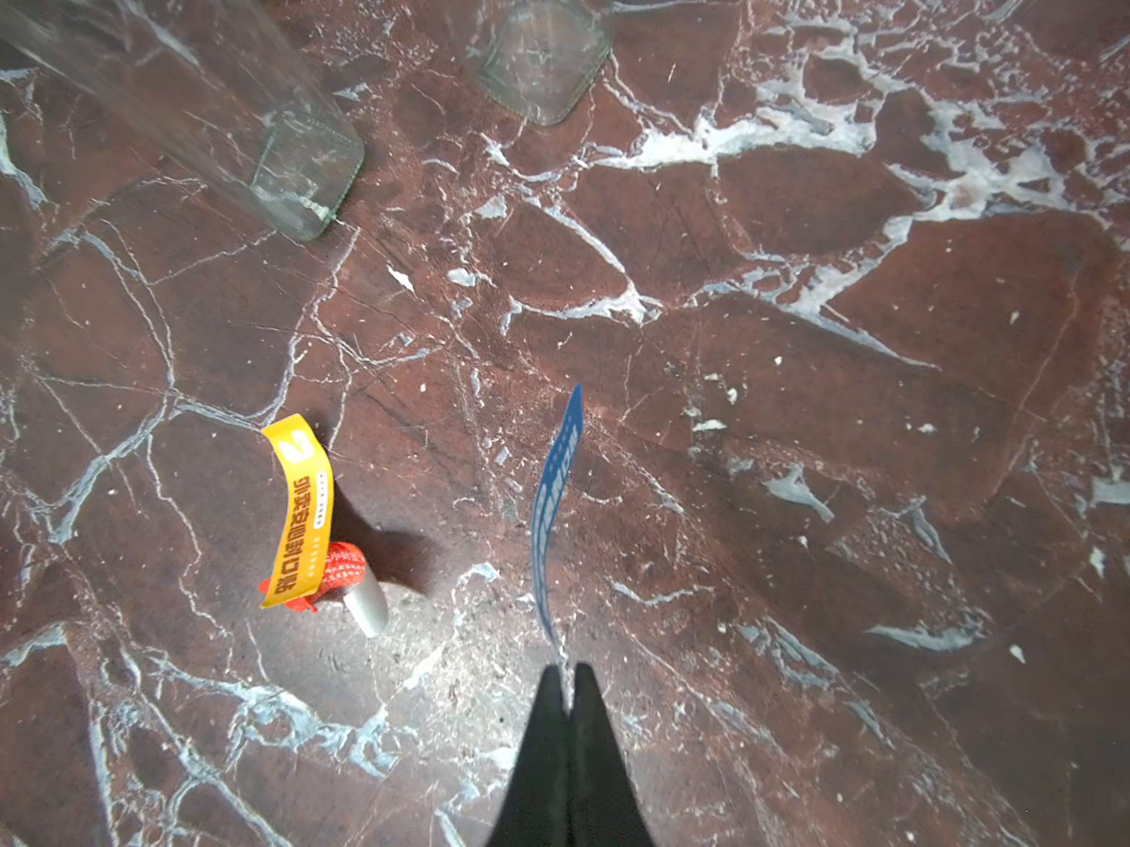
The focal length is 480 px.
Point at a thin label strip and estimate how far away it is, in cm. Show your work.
Position in the image: (300, 560)
Edge pixels: (297, 414), (297, 598)
Span in the image = 598 - 414 = 184 px
True span ≈ 7.0 cm
Depth = focal length × true span / span in the image = 480 × 7.0 / 184 = 18.3 cm
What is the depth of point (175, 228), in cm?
23.0
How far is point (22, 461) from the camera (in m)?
0.22
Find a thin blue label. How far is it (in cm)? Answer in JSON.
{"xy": [573, 425], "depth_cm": 19.1}
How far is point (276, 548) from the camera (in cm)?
20.2
